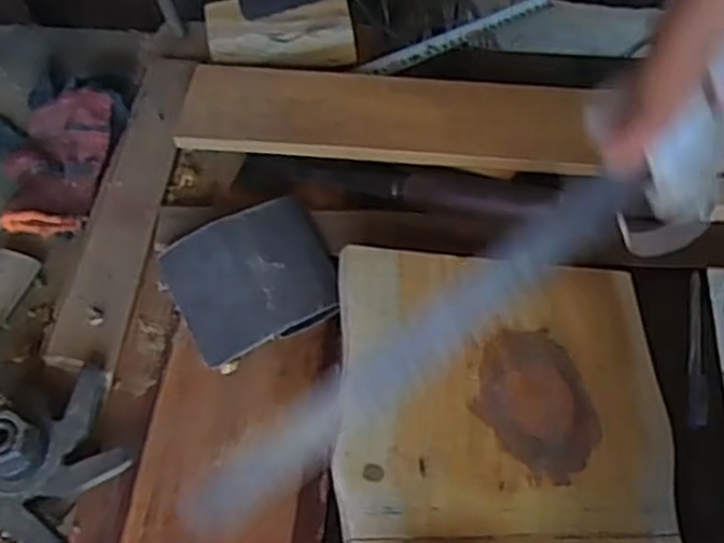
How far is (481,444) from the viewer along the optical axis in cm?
48.9

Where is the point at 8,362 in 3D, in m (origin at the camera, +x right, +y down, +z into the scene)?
(-0.263, 0.068, 0.599)

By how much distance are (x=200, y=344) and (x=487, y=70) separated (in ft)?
1.284

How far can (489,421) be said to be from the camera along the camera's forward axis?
497 millimetres

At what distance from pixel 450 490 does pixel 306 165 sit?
295mm

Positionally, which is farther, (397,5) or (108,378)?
(397,5)

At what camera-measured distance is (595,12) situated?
1.663 metres

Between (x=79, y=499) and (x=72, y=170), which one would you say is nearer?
(x=79, y=499)

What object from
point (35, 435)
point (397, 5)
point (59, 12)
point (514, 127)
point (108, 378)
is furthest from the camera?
point (59, 12)

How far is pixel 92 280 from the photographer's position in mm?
595

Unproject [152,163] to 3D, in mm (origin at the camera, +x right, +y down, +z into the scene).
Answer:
(-175, -91, 669)

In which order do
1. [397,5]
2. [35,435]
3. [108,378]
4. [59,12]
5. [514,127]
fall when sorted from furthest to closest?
[59,12]
[397,5]
[514,127]
[108,378]
[35,435]

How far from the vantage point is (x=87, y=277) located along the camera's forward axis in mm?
597

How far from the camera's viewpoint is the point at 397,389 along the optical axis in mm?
496

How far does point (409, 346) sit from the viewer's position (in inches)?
20.34

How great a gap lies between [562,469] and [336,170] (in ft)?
0.965

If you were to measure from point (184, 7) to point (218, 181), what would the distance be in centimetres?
21.0

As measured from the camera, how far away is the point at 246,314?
1.876 feet

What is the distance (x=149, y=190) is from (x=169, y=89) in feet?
0.323

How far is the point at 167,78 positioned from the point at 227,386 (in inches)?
11.74

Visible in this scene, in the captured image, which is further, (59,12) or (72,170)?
(59,12)

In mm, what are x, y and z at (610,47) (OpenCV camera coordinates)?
(541, -487, 1695)

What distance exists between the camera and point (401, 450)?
472 mm
